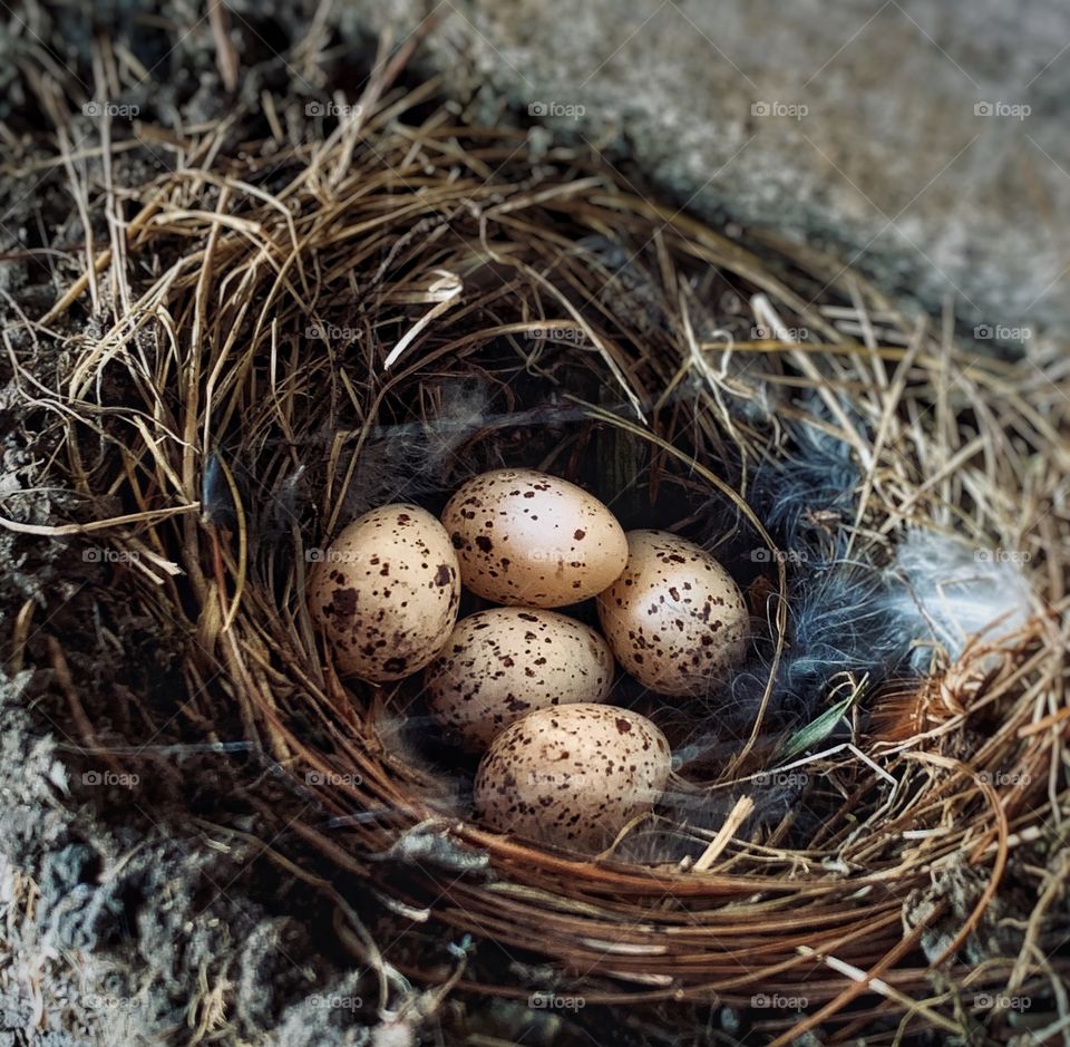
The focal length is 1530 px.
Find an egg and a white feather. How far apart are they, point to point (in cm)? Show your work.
Egg: pixel (515, 670), depth ~ 15.4 cm
White feather: pixel (955, 592), depth ~ 14.8 cm
Difference across the image ~ 4.3 cm
Depth difference = 15.4 - 14.8 = 0.6 cm
Straight-line distance = sqrt(difference across the image**2 + depth difference**2) = sqrt(4.3**2 + 0.6**2) = 4.3 cm
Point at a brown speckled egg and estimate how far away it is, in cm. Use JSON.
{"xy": [573, 775], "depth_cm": 14.6}
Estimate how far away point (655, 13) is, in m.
0.15
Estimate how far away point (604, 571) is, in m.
0.16
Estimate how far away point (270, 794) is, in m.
0.14
